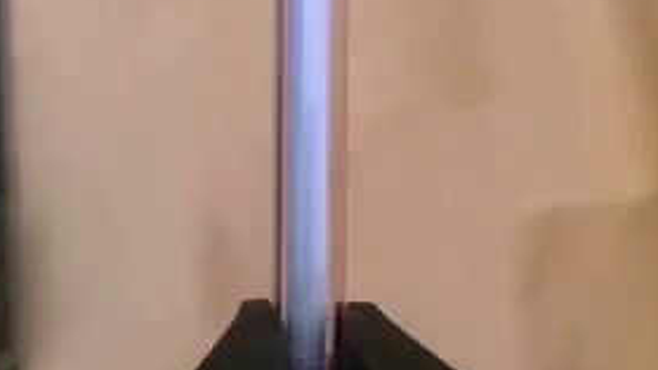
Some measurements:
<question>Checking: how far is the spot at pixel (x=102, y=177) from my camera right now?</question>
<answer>0.227 m or so.</answer>
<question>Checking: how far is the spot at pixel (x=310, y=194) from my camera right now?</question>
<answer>0.101 m or so.</answer>
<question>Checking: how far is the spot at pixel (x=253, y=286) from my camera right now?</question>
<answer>0.224 m or so.</answer>
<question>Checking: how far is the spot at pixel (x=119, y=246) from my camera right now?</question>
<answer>0.223 m or so.</answer>
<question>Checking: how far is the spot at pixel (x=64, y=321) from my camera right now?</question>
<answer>0.217 m or so.</answer>
